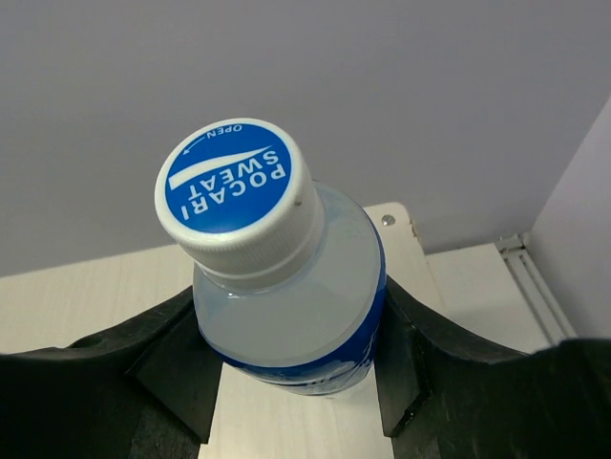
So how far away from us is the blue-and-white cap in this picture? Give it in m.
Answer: 0.089 m.
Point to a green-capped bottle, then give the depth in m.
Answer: Not visible.
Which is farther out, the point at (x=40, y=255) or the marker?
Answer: Not found.
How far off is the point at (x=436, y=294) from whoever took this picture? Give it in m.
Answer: 0.284 m.
